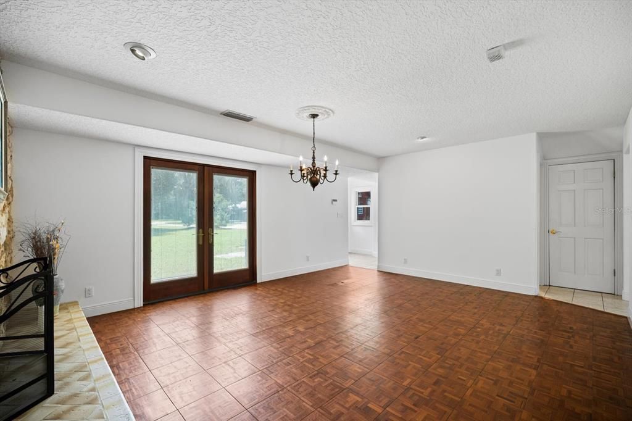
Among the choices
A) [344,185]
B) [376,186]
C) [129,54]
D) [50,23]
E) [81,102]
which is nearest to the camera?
[50,23]

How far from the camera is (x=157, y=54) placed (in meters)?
2.31

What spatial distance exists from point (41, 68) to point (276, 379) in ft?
10.8

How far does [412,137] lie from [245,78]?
3.11 metres

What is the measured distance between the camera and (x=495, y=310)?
3852mm

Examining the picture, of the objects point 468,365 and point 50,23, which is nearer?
point 50,23

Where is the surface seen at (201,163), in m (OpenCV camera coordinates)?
(-1.85, -0.76, 4.75)

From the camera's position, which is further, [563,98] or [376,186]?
[376,186]

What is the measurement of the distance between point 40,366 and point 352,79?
3144mm

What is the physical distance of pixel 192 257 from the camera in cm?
471

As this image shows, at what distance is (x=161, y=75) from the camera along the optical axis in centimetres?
269

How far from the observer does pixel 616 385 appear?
2.18m

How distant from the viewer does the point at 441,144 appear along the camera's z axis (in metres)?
5.28

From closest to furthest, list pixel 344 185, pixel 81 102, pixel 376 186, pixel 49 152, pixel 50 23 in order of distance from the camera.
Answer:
pixel 50 23
pixel 81 102
pixel 49 152
pixel 344 185
pixel 376 186

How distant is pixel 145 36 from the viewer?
2.07 metres

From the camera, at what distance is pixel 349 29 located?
2.01 metres

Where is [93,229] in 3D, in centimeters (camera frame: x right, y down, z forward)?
(-280, 24, 370)

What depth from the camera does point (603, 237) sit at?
186 inches

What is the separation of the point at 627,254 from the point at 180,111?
607cm

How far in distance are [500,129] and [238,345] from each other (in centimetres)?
461

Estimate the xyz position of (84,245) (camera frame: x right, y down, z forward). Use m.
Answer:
(-2.85, 0.43, 3.63)

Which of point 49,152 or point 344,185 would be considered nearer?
point 49,152

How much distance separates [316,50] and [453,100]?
6.07 ft
